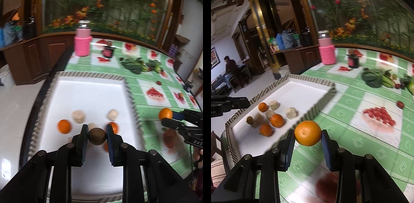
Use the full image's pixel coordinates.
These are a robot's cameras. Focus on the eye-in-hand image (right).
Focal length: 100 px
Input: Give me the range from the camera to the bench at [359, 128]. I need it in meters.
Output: 0.185 m.
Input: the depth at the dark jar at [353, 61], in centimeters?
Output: 38.9 cm.
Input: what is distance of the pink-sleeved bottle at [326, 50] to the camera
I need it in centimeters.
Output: 42.3 cm.
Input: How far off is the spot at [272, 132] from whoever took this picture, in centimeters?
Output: 21.5 cm.
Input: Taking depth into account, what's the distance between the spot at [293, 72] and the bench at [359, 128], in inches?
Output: 68.5 in.
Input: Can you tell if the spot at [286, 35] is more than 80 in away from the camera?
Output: No.
